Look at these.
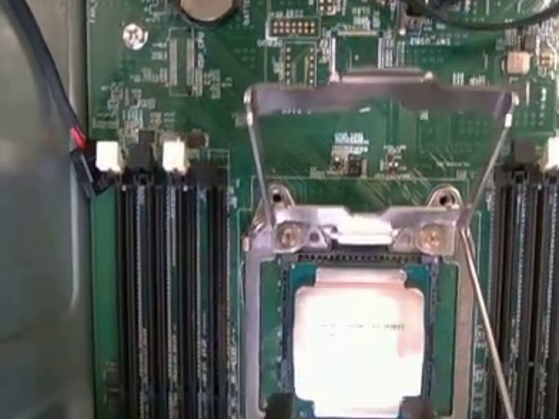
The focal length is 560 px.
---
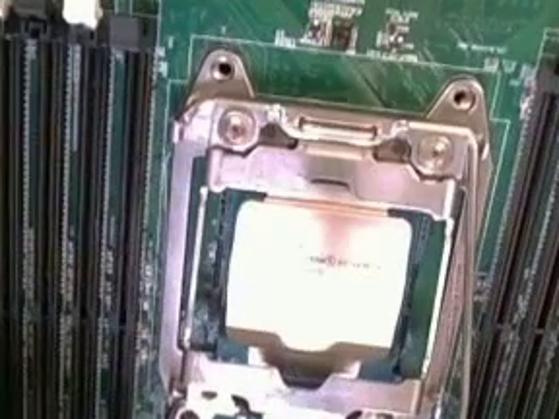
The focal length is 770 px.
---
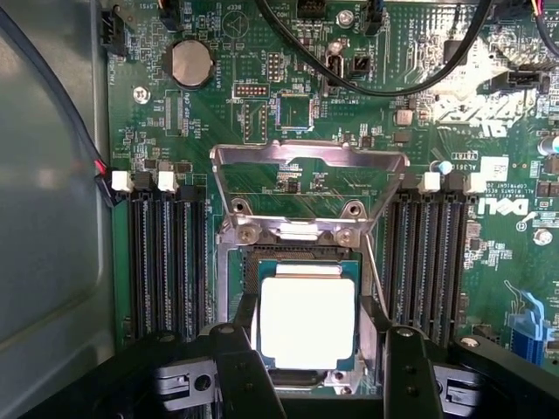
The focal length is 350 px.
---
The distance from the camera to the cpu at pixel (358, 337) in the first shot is 180 millimeters.
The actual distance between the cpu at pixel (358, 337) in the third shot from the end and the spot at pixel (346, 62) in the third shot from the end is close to 90 millimeters.
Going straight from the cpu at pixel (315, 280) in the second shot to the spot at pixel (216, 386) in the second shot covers 40 millimeters.
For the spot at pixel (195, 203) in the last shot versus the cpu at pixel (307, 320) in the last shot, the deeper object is the spot at pixel (195, 203) in the last shot.
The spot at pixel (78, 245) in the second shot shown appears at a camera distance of 192 millimeters.
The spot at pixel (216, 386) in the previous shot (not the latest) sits 199 millimeters from the camera.
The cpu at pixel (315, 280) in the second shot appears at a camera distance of 187 millimeters.
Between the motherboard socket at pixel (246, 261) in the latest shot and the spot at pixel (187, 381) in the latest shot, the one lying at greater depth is the motherboard socket at pixel (246, 261) in the latest shot.
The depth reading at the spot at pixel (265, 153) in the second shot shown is 181 millimeters.
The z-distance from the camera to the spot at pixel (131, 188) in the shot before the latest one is 189 millimeters.
